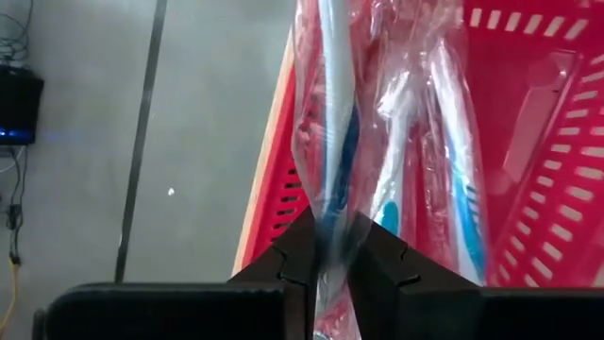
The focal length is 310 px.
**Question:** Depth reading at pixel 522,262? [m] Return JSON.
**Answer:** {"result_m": 0.14}

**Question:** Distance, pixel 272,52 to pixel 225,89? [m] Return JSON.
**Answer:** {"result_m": 0.27}

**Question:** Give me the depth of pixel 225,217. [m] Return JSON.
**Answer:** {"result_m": 1.36}

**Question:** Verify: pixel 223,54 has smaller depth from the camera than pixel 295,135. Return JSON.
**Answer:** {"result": false}

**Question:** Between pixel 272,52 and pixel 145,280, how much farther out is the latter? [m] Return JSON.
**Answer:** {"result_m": 0.44}

